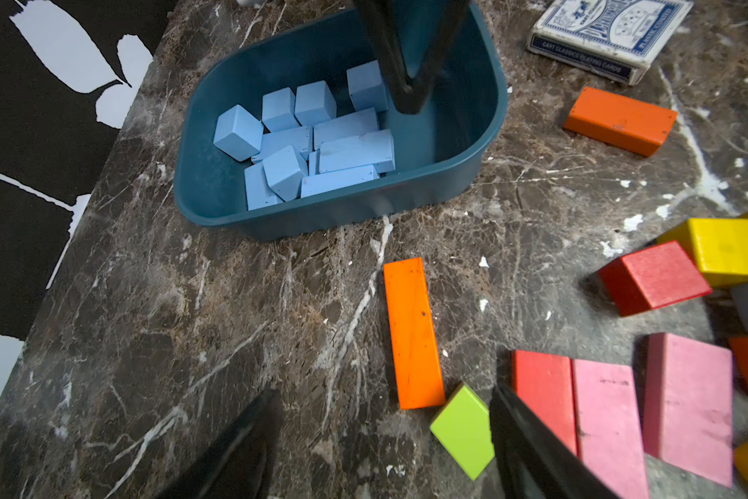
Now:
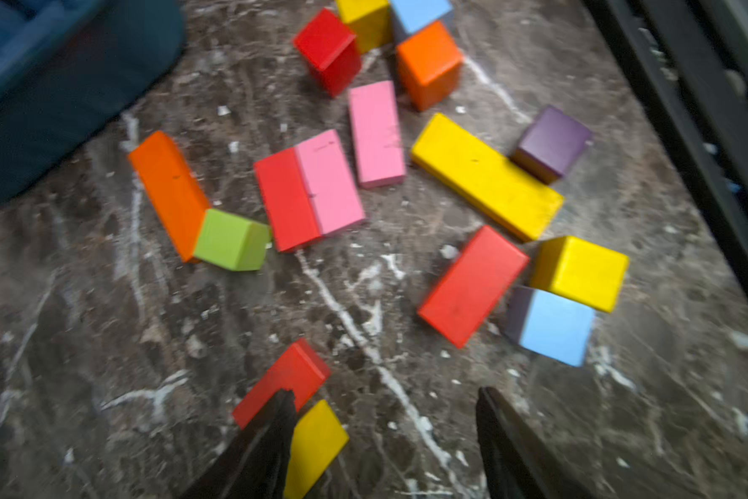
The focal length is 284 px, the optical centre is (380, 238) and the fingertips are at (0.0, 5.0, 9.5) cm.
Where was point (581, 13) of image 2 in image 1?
out of view
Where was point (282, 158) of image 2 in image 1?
[553, 364]
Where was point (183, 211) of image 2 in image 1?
[419, 353]
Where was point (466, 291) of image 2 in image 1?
out of view
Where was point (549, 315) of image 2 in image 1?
out of view
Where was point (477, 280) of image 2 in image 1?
out of view
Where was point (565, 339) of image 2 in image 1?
out of view
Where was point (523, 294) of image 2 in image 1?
out of view
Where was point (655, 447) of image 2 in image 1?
out of view
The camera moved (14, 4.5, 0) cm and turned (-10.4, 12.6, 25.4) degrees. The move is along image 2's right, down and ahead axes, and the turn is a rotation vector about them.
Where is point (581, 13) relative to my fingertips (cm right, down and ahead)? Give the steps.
Match in image 1: out of view, so can't triangulate
Depth ≈ 18.7 cm
Right of the camera ≈ 13.3 cm
Down from the camera ≈ -13.9 cm
Offset = (right, down, depth) - fingertips = (13.3, -13.9, 18.7) - (0.0, 5.0, 9.5) = (13.3, -18.9, 9.2) cm
If I closed now, would that point be between the fingertips? no
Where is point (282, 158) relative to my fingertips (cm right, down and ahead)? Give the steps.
Match in image 1: (553, 364)
Lens distortion: small
Without the rotation = (553, 364) rotated by (10.4, -12.6, -25.4) degrees = (494, 238)
Parallax in x = 494 - 282 = 212 px
Pixels from centre = 494 - 380 = 114 px
Depth = (focal length · move right - pixels from centre · move ahead) / parallax = (284 · 14 - 114 · 0) / 212 = (3976 - 0) / 212 = 3976 / 212 = 18.8 cm
Right of the camera ≈ -6.5 cm
Down from the camera ≈ -4.9 cm
Offset = (right, down, depth) - fingertips = (-6.5, -4.9, 18.8) - (0.0, 5.0, 9.5) = (-6.5, -9.9, 9.3) cm
If I closed now, would that point be between the fingertips? no
